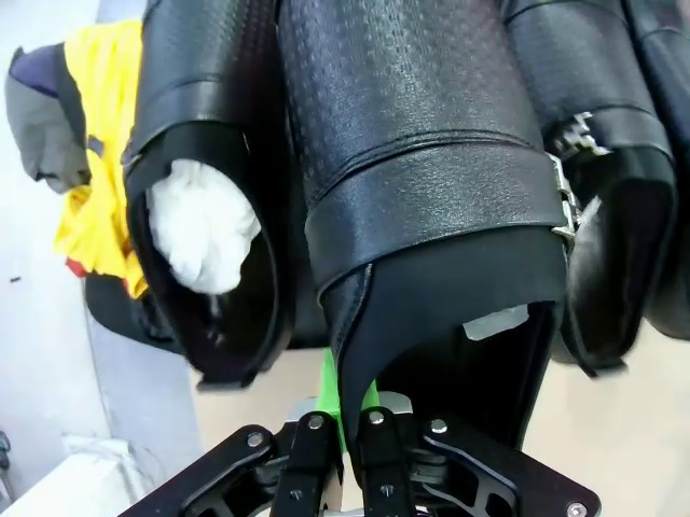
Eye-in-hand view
What's the camera depth reading for the surface at (x=276, y=103)? about 16.0cm
For this image, determine the depth of the surface at (x=387, y=348). about 9.7cm
Which has the larger depth value, the surface at (x=475, y=203) or the surface at (x=681, y=359)? the surface at (x=681, y=359)
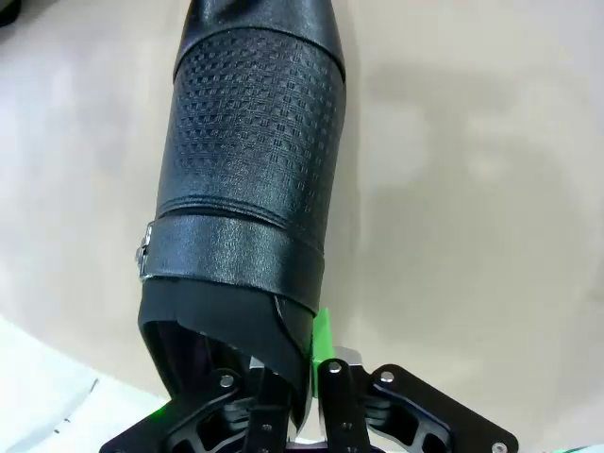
What's the camera depth reading for the surface at (x=492, y=60)? about 13.3cm
For this image, determine the depth of the surface at (x=526, y=163). about 14.5cm
Which has the larger depth value, the surface at (x=261, y=119) or the surface at (x=355, y=116)? the surface at (x=355, y=116)
